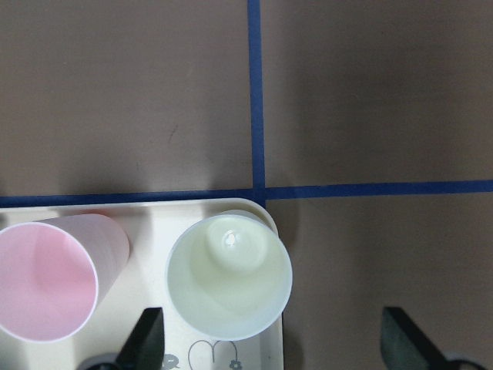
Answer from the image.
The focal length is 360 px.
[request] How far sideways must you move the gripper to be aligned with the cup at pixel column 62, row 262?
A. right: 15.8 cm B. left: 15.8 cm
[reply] B. left: 15.8 cm
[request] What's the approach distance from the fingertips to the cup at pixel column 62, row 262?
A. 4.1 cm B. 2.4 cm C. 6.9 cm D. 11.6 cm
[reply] D. 11.6 cm
